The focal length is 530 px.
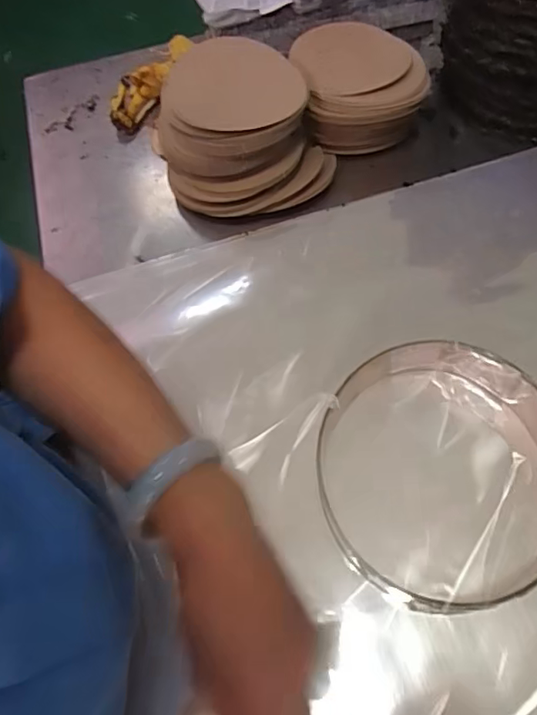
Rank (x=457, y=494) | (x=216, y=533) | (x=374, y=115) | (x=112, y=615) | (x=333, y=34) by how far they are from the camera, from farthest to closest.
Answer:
(x=333, y=34), (x=374, y=115), (x=457, y=494), (x=112, y=615), (x=216, y=533)

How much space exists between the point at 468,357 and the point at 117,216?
0.398 m

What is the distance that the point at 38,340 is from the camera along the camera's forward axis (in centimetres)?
33.8

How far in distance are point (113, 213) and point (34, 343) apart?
29.1cm

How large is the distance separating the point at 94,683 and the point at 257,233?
39.2 cm

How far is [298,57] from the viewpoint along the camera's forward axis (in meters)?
0.550

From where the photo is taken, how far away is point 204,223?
558 mm

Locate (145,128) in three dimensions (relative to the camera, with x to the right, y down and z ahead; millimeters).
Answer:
(-150, -286, 636)

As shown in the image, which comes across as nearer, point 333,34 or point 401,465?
point 401,465

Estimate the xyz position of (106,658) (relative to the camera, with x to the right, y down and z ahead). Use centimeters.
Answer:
(-8.8, 16.3, 32.9)

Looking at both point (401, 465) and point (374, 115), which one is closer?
point (401, 465)

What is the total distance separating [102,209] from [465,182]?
1.321ft

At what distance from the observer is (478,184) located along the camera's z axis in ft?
1.796

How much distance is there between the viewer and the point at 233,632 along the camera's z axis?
11.77 inches

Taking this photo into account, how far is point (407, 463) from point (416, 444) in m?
0.017

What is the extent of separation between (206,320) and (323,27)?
0.382 meters

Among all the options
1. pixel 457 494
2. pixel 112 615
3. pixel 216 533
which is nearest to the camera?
pixel 216 533

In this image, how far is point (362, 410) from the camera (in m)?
0.455

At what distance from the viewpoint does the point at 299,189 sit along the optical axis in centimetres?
54.2

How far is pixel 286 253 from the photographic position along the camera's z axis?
0.529 metres

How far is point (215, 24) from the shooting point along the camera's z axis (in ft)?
1.890

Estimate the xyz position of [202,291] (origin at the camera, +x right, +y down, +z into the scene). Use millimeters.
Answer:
(-64, -69, 530)

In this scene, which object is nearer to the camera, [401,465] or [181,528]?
[181,528]
